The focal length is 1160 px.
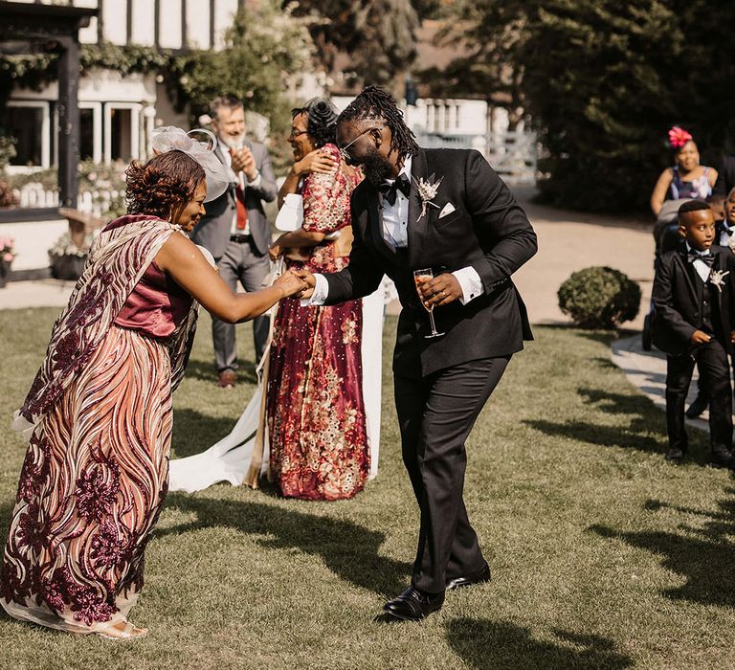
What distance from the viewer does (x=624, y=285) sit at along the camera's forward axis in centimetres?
1349

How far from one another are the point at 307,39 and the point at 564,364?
1744 centimetres

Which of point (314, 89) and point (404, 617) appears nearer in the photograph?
point (404, 617)

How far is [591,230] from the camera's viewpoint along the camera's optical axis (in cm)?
2567

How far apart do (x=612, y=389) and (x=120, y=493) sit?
632 cm

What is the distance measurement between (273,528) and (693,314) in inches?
121

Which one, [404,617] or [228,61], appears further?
[228,61]

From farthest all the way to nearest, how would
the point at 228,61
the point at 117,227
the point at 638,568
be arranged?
the point at 228,61, the point at 638,568, the point at 117,227

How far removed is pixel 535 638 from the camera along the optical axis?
4816 millimetres

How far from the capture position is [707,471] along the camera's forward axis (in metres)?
7.40

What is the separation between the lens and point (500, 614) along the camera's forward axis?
504 cm

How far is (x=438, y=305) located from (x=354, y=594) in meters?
1.47

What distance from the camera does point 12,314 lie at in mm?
13406

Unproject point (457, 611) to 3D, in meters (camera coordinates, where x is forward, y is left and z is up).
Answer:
(5.05, -0.39, -1.20)

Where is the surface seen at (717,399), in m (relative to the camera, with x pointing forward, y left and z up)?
(7.47, -2.26, -0.42)

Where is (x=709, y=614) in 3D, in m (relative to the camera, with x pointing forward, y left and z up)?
(5.09, -1.50, -1.22)

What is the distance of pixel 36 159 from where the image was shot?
74.3ft

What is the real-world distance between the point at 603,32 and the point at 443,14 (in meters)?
40.7

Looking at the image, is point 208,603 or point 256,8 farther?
point 256,8

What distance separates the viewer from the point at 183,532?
6105 millimetres

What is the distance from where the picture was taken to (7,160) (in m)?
20.9

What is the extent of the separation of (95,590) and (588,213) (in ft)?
85.0

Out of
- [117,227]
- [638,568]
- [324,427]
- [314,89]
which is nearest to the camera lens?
[117,227]
